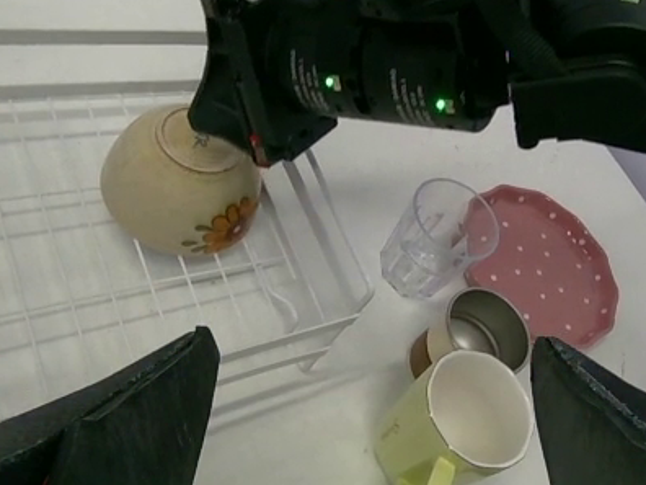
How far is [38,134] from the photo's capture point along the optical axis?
54.5 cm

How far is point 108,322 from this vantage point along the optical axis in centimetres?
47.9

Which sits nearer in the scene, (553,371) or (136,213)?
(553,371)

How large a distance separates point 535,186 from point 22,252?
54.2 cm

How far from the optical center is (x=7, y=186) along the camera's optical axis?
20.07 inches

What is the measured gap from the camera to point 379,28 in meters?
0.284

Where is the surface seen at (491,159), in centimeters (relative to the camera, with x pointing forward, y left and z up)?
(74.2, -20.0, 9.8)

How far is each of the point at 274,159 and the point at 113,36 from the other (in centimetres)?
21.1

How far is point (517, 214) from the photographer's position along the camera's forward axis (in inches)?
27.18

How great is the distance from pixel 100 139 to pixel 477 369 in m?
0.364

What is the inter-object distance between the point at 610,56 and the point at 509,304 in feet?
1.019

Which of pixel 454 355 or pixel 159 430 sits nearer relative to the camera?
pixel 159 430

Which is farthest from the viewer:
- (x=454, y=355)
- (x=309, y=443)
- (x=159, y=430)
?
(x=309, y=443)

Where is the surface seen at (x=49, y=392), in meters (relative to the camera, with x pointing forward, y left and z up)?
(0.439, 0.179, -0.100)

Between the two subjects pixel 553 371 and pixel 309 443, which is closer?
pixel 553 371

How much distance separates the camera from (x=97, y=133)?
566mm

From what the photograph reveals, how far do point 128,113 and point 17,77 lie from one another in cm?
8.9

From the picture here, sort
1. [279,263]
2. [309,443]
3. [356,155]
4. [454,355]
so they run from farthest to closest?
[356,155], [279,263], [309,443], [454,355]

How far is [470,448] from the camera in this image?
438mm

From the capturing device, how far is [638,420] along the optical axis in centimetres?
8.6

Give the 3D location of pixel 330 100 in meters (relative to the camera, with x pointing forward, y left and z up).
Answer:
(0.313, -0.004, 0.068)

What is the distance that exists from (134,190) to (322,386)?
204 mm

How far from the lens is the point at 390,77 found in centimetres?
28.3
